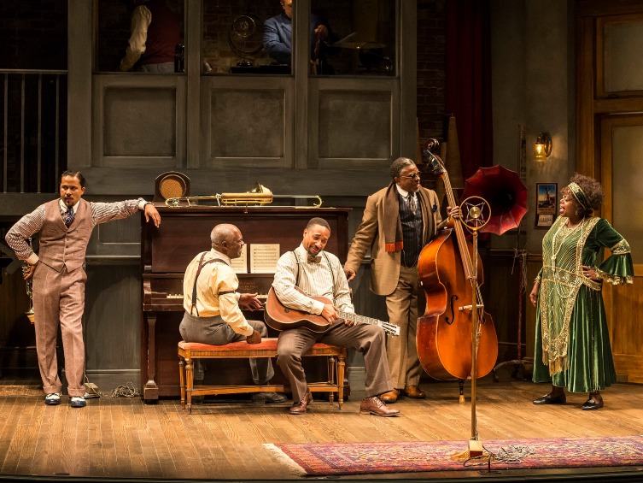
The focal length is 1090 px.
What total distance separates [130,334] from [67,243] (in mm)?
848

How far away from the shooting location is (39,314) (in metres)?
7.43

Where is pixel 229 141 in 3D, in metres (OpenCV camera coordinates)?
(-0.68, -0.74, 8.02)

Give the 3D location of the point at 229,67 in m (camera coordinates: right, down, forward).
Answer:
(-0.76, -1.44, 8.98)

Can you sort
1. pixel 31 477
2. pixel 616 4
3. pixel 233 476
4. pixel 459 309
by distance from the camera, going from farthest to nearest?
pixel 616 4
pixel 459 309
pixel 233 476
pixel 31 477

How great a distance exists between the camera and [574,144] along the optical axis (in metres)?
8.82

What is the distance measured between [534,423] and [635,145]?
2.98 metres

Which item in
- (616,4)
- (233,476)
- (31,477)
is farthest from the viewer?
(616,4)

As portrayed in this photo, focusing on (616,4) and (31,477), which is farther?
(616,4)

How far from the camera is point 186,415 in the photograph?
6.97 m

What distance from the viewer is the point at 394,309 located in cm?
766

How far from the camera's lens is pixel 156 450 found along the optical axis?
582 cm

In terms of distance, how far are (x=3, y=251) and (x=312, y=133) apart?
2.61 metres

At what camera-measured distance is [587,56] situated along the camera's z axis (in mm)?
8759

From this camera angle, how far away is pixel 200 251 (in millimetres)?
7539

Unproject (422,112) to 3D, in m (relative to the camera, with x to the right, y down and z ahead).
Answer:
(0.92, -1.18, 9.94)

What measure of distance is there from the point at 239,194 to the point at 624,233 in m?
3.24

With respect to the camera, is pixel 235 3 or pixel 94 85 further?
pixel 235 3

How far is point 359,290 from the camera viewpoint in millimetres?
8055

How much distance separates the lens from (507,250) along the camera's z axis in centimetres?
963

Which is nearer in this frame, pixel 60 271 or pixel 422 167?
pixel 60 271

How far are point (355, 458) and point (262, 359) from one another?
2.22 metres

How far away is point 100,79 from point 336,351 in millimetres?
2639
